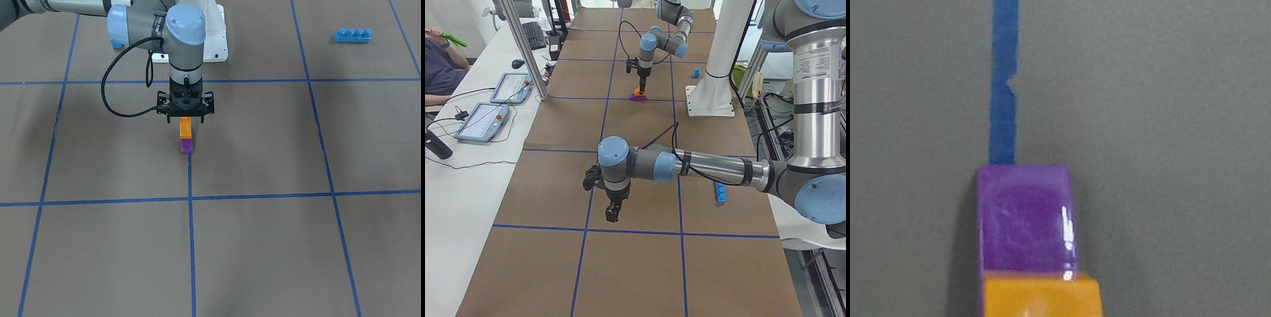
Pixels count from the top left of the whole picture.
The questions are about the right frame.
- Which is at a greater distance from the camera, the point at [1050, 195] or the point at [1217, 266]?
- Of the point at [1050, 195] and the point at [1217, 266], the camera is farther from the point at [1217, 266].
- distance from camera to the point at [950, 154] in meters?
- The photo places the point at [950, 154] at a depth of 0.214 m.
- Is the point at [928, 61] nearer than 0.4 m to the camera or not?
- yes
- Using depth, how far is the point at [1050, 195] from the point at [1028, 50] in meters?
- The point at [1028, 50] lies at a distance from the point at [1050, 195] of about 0.058 m.
- How far off is the point at [1251, 280] from whoever took this picture in meters?
- The depth at the point at [1251, 280] is 0.228 m.
